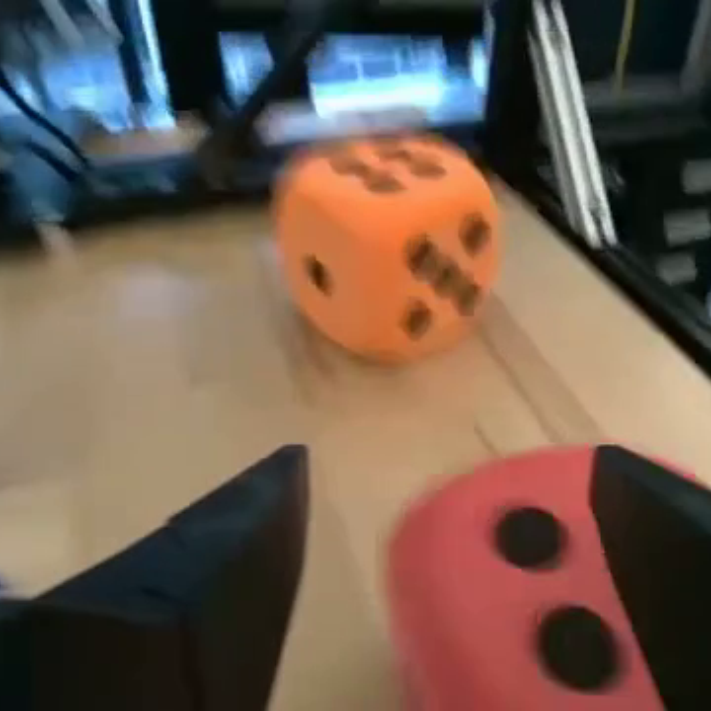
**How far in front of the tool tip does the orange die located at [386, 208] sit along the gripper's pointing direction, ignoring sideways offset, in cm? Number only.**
17.1

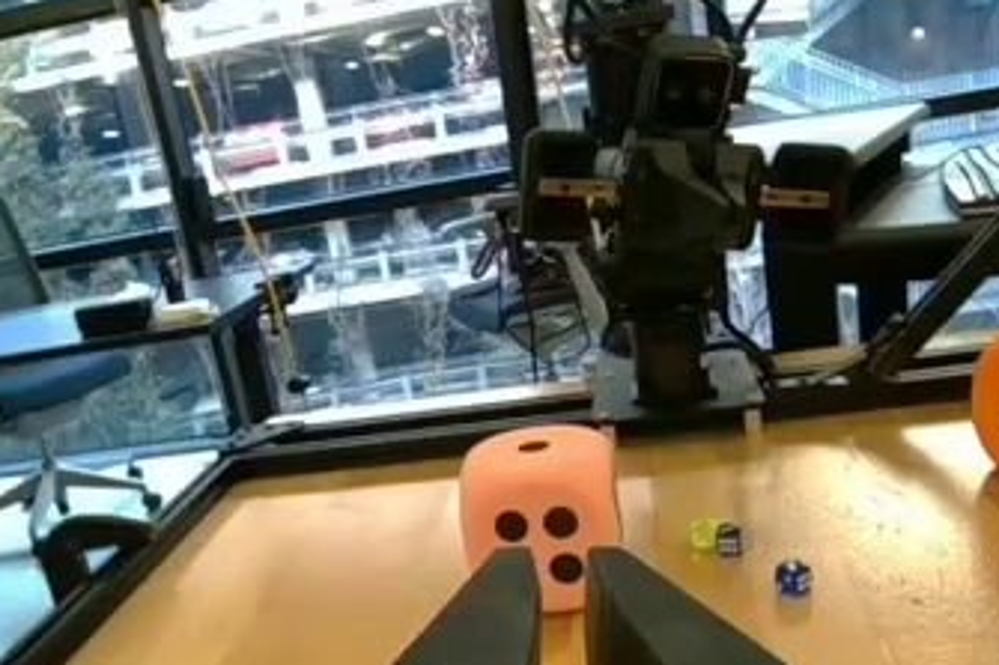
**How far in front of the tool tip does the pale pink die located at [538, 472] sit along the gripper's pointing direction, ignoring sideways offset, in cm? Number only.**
30.2

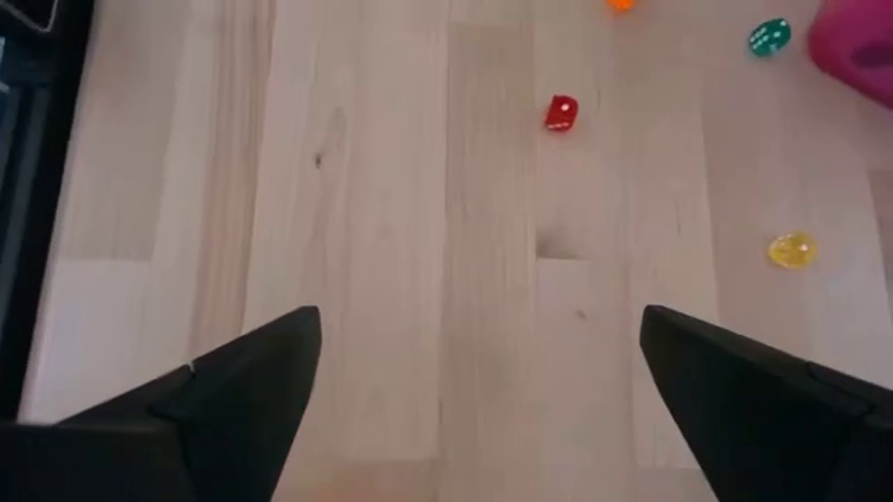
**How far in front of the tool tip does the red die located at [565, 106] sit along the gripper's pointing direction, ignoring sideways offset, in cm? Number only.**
15.0

